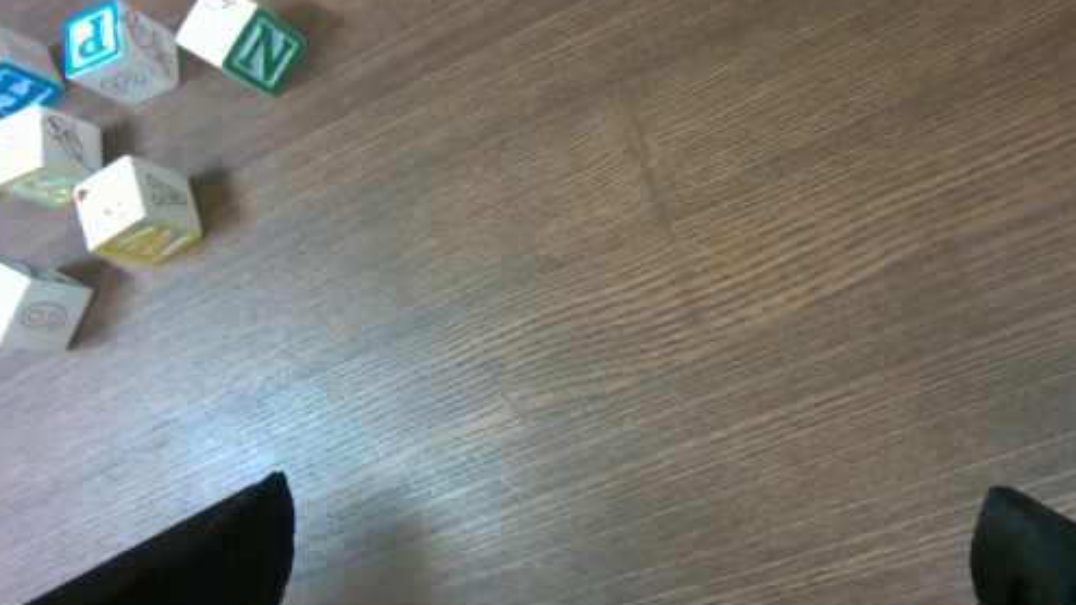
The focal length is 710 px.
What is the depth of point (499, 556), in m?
0.242
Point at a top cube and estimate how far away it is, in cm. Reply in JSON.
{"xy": [3, 79], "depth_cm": 32.2}
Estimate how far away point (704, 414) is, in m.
0.235
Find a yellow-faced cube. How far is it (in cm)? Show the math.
Location: (140, 218)
Edge pixels: (122, 158), (152, 264)
Apparent size = sqrt((152 - 122)**2 + (264 - 158)**2) = 110 px
Physical size ~ 4.6 cm
Distance = focal length * physical size / apparent size = 710 * 4.6 / 110 = 29.7 cm
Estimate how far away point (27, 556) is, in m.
0.290
